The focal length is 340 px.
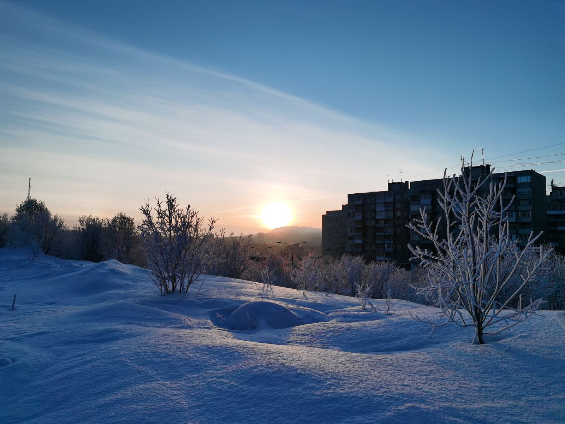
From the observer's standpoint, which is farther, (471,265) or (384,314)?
(384,314)

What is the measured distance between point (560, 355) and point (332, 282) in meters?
17.6

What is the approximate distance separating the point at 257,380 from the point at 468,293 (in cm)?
250

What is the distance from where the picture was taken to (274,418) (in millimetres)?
2039

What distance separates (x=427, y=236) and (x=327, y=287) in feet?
50.9

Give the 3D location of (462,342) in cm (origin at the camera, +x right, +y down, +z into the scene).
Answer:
(194, 141, 366)

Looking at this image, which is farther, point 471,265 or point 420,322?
point 420,322

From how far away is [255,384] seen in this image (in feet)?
8.04

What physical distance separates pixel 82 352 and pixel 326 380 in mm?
2480

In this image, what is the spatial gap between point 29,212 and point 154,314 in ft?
105

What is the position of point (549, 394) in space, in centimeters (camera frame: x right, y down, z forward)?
(190, 130, 241)

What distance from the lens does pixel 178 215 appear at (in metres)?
7.81

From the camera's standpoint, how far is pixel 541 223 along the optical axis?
147 ft

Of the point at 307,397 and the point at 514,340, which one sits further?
the point at 514,340

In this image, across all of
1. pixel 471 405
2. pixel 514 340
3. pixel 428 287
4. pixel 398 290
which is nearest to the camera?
pixel 471 405

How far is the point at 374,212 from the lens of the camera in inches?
2339

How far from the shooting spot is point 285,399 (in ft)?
7.37

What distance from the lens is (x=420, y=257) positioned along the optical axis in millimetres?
3908

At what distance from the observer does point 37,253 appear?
1900 centimetres

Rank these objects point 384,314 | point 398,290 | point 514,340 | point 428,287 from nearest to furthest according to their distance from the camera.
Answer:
point 514,340 < point 428,287 < point 384,314 < point 398,290

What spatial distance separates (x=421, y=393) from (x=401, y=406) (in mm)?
308

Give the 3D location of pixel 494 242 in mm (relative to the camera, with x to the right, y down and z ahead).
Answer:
(2829, 407, 4520)

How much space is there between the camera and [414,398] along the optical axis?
226 cm
